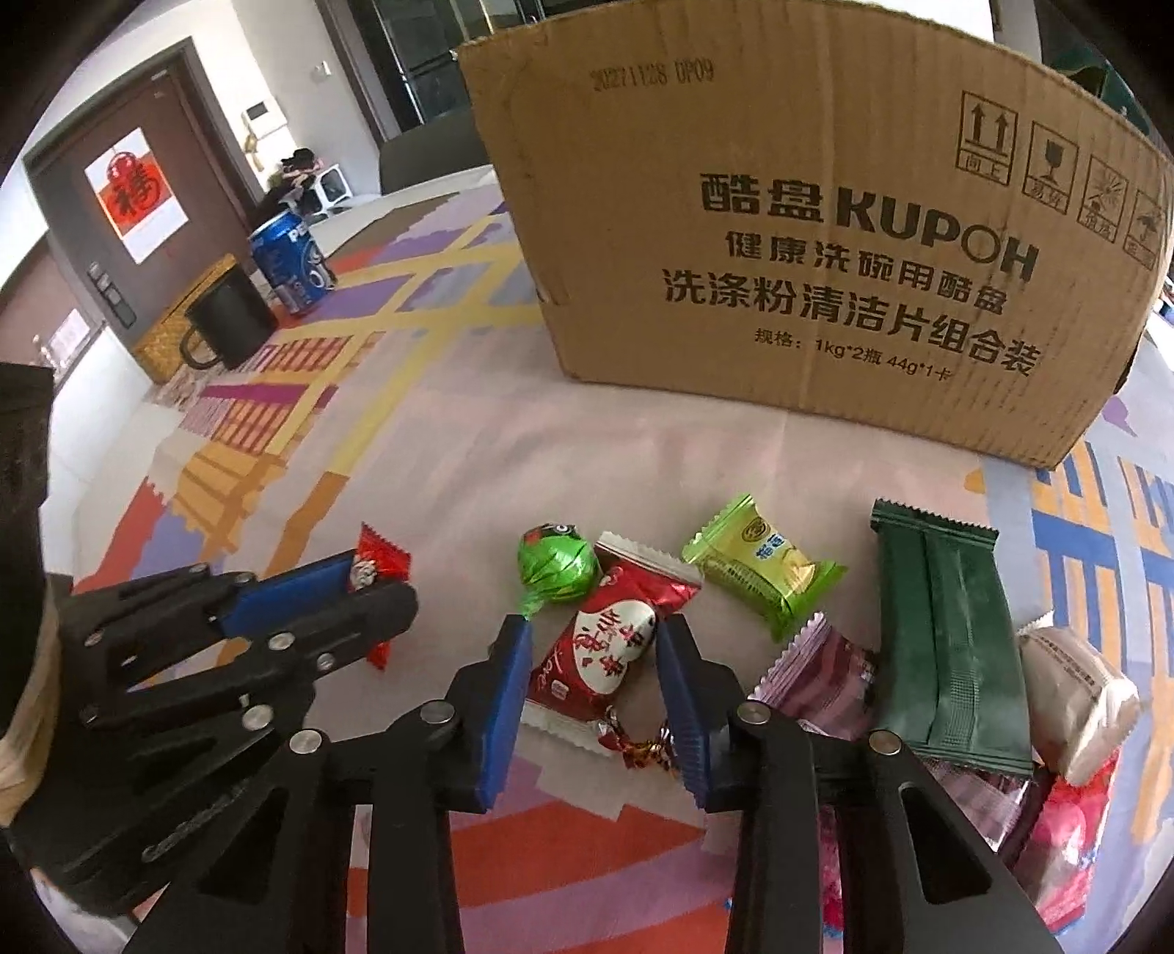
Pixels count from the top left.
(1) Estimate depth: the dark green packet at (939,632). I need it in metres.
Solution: 0.087 metres
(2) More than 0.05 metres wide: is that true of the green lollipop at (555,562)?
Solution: No
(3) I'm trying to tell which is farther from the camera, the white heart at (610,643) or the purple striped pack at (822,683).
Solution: The white heart
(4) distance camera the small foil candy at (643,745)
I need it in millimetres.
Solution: 108 millimetres
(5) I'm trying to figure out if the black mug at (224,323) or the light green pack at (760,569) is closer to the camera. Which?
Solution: The light green pack
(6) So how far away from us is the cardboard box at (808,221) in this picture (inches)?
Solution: 3.8 inches
